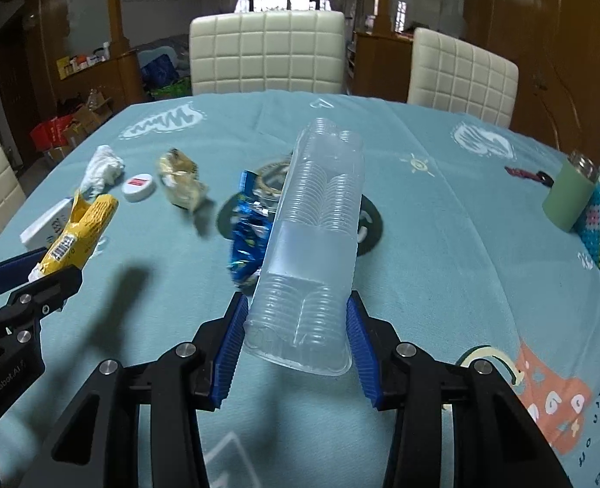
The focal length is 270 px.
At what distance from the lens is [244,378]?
0.467 ft

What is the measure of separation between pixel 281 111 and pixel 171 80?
253.8 cm

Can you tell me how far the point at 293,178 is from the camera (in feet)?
0.51

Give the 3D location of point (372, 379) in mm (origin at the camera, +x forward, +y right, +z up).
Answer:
(71, 22, -41)

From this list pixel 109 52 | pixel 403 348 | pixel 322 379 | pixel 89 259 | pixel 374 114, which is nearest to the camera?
pixel 403 348

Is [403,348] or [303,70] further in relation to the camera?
[303,70]

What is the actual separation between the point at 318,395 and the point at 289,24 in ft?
2.31

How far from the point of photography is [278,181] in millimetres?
271

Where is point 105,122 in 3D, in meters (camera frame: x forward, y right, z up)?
(1.628, -1.638, 1.014)

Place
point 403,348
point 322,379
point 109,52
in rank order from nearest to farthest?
point 403,348
point 322,379
point 109,52

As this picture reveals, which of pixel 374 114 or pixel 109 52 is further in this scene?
pixel 109 52

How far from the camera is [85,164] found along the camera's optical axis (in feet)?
1.03

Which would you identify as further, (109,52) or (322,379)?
(109,52)

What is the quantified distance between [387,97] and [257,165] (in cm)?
180.2

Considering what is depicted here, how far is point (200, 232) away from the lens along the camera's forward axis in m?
0.22

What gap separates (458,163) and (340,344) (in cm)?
34.7

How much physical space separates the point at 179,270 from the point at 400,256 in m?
0.18

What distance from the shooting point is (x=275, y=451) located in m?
0.11

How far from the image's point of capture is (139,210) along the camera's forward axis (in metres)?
0.24

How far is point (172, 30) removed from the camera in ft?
9.86

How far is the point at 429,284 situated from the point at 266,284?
138mm

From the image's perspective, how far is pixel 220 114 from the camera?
41.0 cm

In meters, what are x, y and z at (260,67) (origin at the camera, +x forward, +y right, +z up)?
(0.556, -0.097, 0.439)
